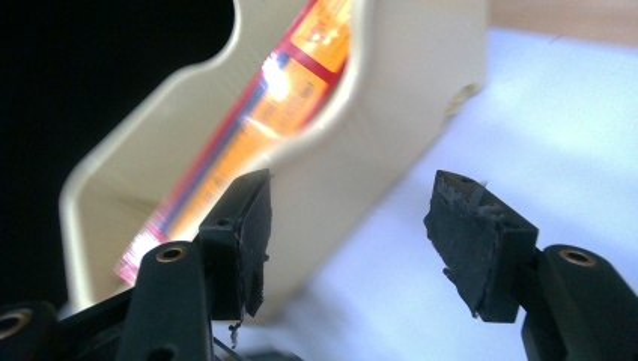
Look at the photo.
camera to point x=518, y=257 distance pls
7.1 centimeters or so.
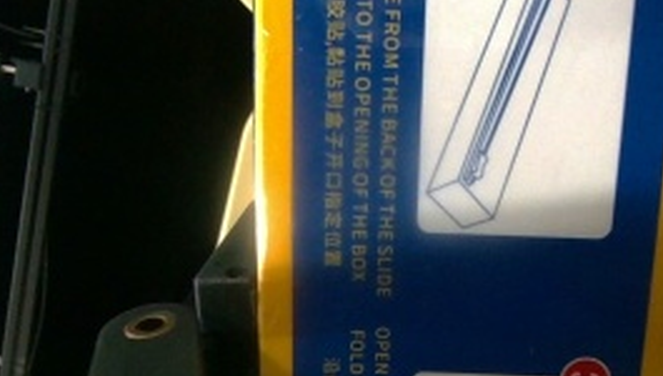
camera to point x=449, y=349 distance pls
7.1 centimeters or so.
